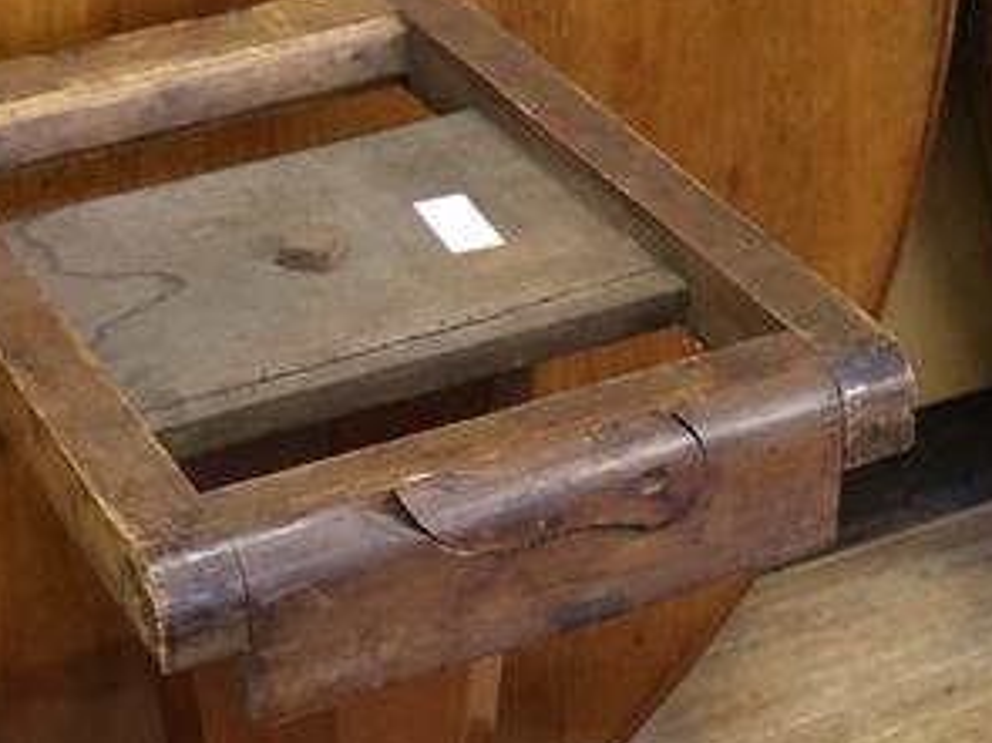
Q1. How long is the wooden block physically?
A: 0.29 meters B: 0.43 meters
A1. A

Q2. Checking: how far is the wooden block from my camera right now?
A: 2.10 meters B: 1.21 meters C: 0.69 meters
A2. A

